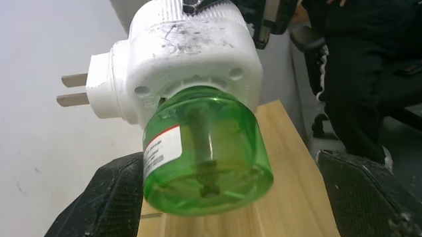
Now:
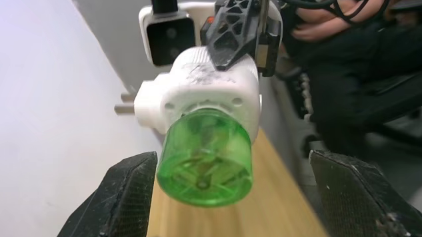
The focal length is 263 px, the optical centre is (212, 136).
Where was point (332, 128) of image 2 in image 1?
[349, 108]
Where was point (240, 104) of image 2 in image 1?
moved
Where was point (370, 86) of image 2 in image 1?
[397, 65]
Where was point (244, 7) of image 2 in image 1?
out of view
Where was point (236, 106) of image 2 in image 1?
moved
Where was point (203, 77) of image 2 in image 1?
moved
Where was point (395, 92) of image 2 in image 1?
out of view
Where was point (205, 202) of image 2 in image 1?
moved
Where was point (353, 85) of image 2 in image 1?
[379, 63]
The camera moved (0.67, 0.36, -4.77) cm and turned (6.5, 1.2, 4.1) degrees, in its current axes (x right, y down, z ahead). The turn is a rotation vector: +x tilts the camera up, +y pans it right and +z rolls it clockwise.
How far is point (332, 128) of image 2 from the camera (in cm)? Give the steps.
In image 1: (349, 108)
Lens distortion: small
Corrected for the turn = (349, 108) rotated by (-6.5, -1.2, -4.1) degrees = (340, 129)
Disparity in x = 340 - 332 = 8 px, too small to triangulate
Estimated depth ≈ 89.5 cm
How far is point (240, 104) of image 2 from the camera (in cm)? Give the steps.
In image 1: it moved, so can't triangulate
Estimated depth ≈ 11.9 cm
